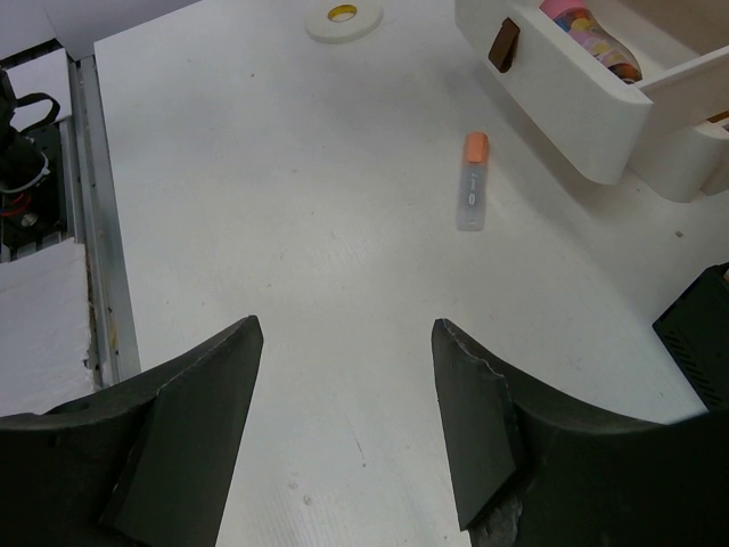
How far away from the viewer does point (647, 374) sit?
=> Looks like 33.0 cm.
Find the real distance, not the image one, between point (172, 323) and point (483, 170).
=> Best guess: 33.7 cm.
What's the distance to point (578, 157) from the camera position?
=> It's roughly 33.9 cm from the lens.
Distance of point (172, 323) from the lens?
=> 41.5 cm.
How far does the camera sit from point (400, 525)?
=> The camera is 30.4 cm from point (400, 525).
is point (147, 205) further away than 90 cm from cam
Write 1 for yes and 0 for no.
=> 0
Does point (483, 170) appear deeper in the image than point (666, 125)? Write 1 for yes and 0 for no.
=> 1
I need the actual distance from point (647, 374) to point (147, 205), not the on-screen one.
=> Around 51.1 cm, point to point.
